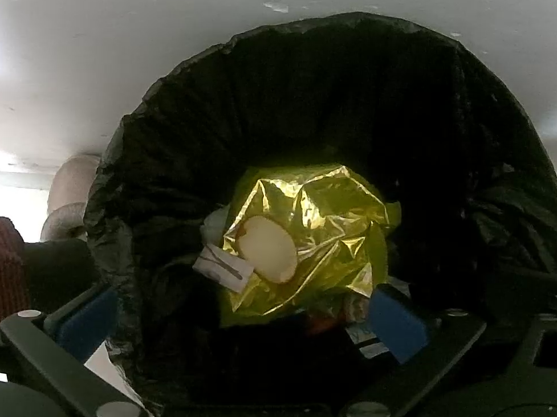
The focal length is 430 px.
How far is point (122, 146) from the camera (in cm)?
20.6
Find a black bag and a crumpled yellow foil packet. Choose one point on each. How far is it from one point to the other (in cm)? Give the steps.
Black bag: pixel (334, 101), depth ≈ 27.8 cm
Crumpled yellow foil packet: pixel (322, 238), depth ≈ 31.5 cm
Gap across the image ≈ 9.6 cm
Depth gap = 31.5 - 27.8 = 3.7 cm
Total distance = √(gap across the image² + depth gap²) = √(9.6² + 3.7²) = 10.3 cm
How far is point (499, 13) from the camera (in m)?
0.198
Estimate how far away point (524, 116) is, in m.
0.211
